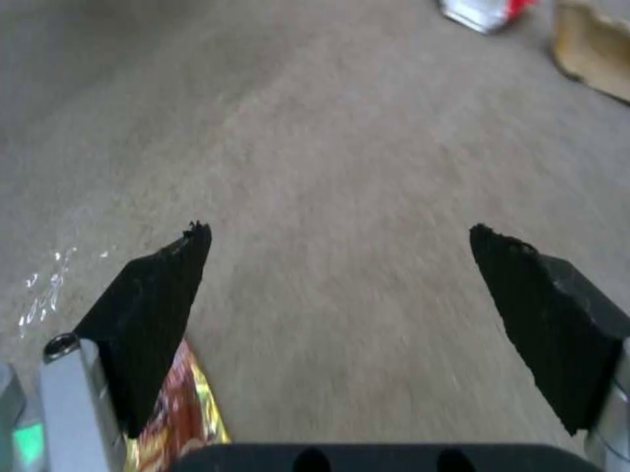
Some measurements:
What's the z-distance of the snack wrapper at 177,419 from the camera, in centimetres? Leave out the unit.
22.8
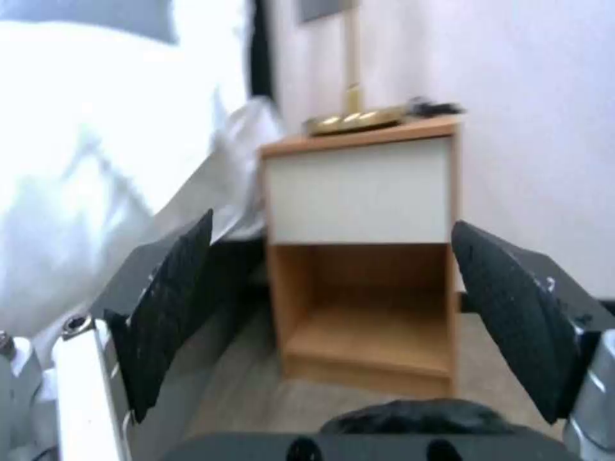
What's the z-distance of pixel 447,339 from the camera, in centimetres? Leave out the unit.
69.6
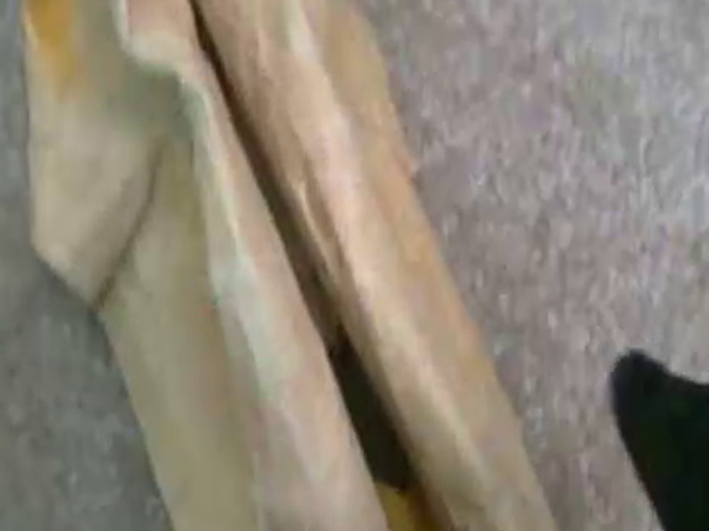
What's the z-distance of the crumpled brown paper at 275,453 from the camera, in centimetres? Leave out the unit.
11.5
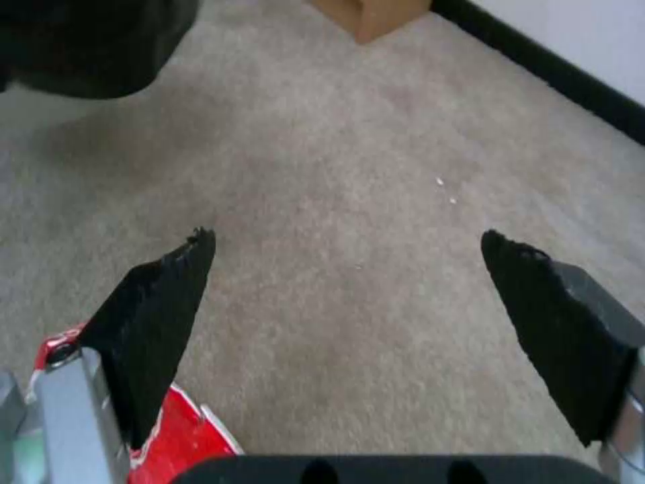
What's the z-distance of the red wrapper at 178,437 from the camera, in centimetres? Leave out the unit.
21.5
